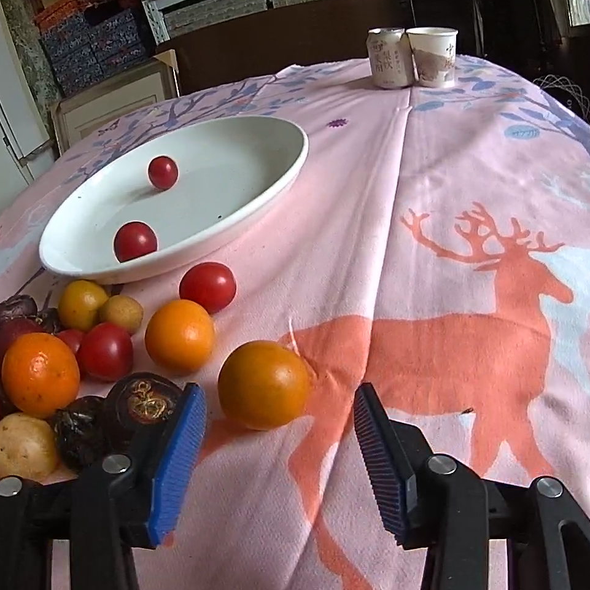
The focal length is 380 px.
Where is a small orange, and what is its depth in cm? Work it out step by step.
Position in the image: (264, 384)
Edges: (220, 370), (307, 402)
Apparent span = √((307 - 220)² + (402 - 370)²) = 93 px
Physical span ≈ 3.8 cm
Depth = focal length × physical span / apparent span = 380 × 3.8 / 93 = 15.5 cm
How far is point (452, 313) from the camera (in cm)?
17.6
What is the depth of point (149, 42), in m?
1.211
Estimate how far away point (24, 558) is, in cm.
4.5
